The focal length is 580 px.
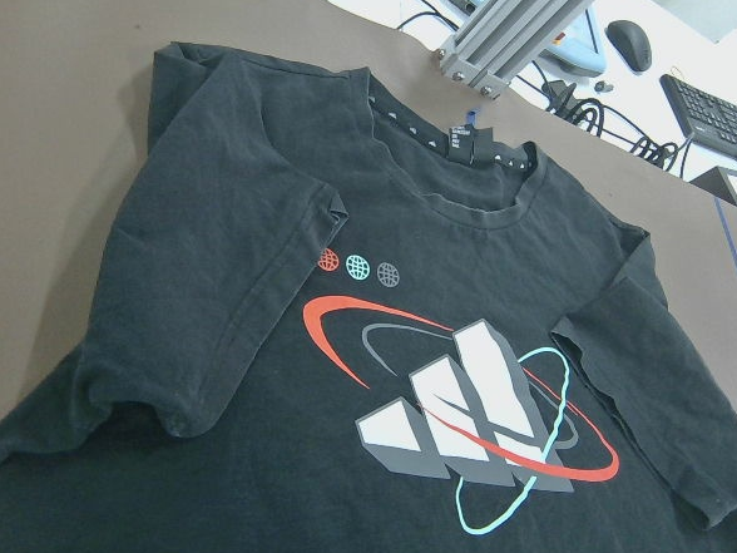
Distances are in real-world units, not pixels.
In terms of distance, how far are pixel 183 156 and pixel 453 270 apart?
0.680 feet

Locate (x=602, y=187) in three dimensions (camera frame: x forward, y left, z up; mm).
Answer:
(598, -239, 91)

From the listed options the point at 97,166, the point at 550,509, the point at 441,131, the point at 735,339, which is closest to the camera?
the point at 97,166

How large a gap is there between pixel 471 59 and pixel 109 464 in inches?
16.89

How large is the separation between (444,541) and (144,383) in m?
0.194

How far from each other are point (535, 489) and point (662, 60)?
106.8 cm

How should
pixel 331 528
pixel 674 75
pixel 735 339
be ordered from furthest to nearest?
pixel 674 75 → pixel 735 339 → pixel 331 528

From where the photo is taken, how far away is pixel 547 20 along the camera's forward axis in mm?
477

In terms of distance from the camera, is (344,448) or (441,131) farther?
(441,131)

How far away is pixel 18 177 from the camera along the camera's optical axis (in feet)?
0.969

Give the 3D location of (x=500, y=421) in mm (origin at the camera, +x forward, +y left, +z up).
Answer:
(392, -88, -97)

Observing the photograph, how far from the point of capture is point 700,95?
1138 mm

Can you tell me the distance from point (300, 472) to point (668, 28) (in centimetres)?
134.7

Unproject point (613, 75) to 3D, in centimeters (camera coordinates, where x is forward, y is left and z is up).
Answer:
(99.4, -41.7, 34.1)

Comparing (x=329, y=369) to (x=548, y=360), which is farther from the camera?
(x=548, y=360)

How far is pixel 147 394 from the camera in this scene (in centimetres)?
24.3

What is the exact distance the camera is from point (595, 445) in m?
0.429

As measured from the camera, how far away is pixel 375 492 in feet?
1.059

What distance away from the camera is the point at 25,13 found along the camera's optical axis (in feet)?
1.106

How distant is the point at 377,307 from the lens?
37.7 centimetres

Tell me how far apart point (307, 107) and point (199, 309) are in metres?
0.190

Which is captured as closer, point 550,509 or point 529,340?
point 550,509

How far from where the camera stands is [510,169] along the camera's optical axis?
1.670 ft
